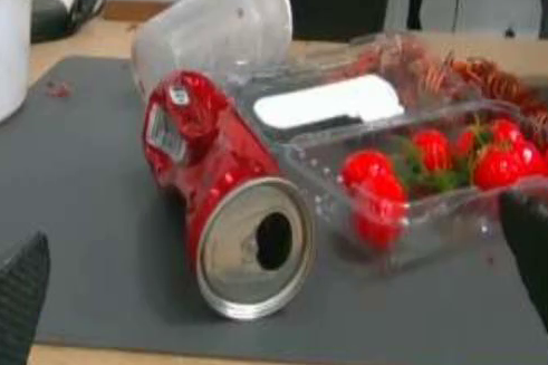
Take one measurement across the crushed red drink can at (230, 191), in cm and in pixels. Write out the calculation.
Physical span ≈ 13.1 cm
Edges: (182, 72), (278, 309)
Span in pixels = √((278 − 182)² + (309 − 72)²) = 256 px
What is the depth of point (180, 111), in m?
0.30
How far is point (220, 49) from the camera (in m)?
0.46
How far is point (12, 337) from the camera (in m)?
0.10
